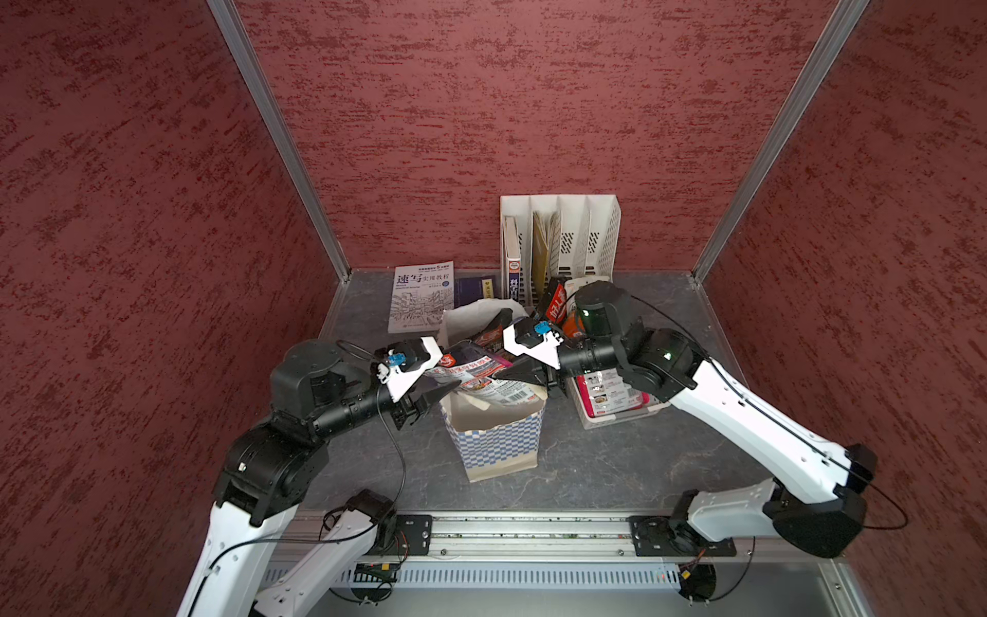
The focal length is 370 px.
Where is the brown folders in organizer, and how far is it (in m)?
(545, 240), 0.986 m
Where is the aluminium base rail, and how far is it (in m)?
(459, 539), 0.765 m
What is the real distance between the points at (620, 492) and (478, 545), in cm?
32.0
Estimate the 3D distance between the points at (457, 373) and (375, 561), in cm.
47.3
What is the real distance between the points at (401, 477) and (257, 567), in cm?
46.4
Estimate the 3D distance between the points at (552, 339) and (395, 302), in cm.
74.7
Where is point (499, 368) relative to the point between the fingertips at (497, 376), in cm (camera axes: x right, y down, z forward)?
0.4, -1.6, -1.6
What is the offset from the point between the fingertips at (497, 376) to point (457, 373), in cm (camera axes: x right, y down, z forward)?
-5.9, -0.9, -2.3
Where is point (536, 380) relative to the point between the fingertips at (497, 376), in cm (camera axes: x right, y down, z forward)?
6.0, -0.1, -3.2
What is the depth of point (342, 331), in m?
1.09
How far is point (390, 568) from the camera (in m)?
0.72
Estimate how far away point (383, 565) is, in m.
0.73
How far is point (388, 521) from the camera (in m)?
0.66
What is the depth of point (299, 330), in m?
1.02
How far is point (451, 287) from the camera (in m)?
1.17
